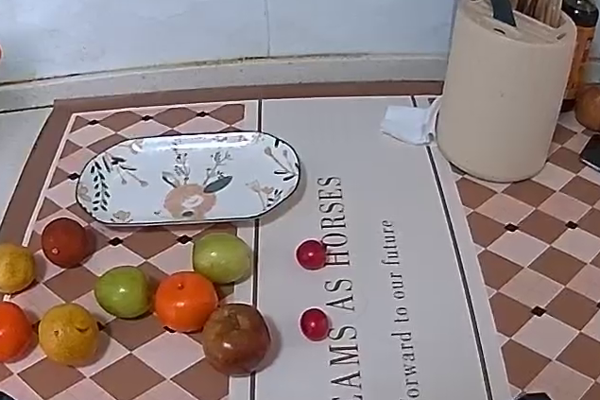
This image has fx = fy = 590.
Tell me the width of the brown apple located at 236,337 in the real world. 6.3 centimeters
Which of these two is further from the camera: the brown apple located at 236,337, the brown fruit located at 68,242? The brown fruit
The oval patterned plate and the cream utensil holder: which of them is farther from the lens? The oval patterned plate
